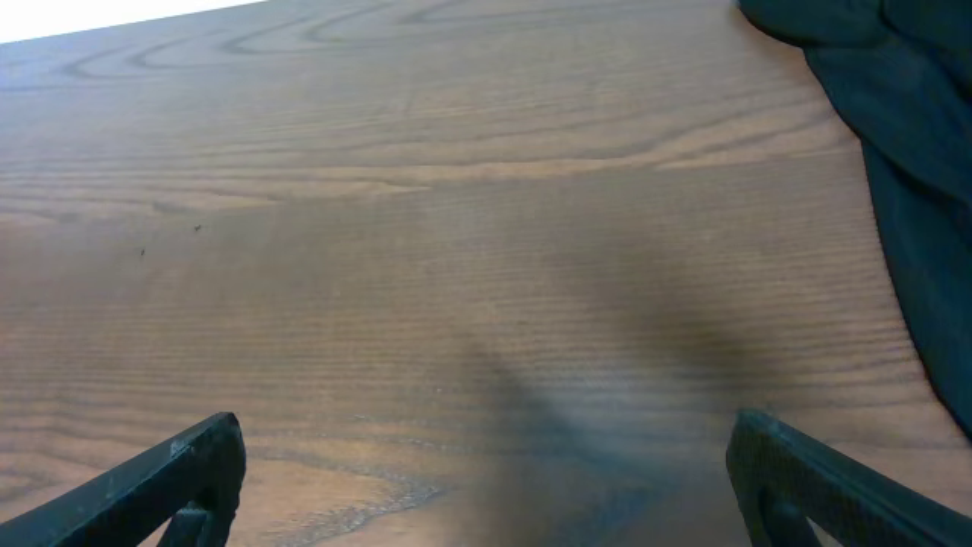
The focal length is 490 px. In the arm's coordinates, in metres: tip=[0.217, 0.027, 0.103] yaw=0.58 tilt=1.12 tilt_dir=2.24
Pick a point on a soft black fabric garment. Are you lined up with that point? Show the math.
Soft black fabric garment: at (886, 47)
Where the gripper would land, going straight down: below the image
Offset right in the image: about 0.236 m
Offset up in the image: about 0.267 m
Image right, in the arm's axes = (cos(yaw), sin(yaw)) = (cos(0.58), sin(0.58)) = (0.836, 0.548)
Image up, in the arm's axes = (-sin(yaw), cos(yaw)) = (-0.548, 0.836)
Move = offset right * image right + offset up * image up = 0.236 * (0.836, 0.548) + 0.267 * (-0.548, 0.836) = (0.051, 0.353) m
Goal = tip + move = (0.217, 0.027) + (0.051, 0.353) = (0.268, 0.380) m
Distance to move = sqrt(0.051^2 + 0.353^2) = 0.357 m
Lined up (within 0.02 m)? 0.357 >= 0.02, so no
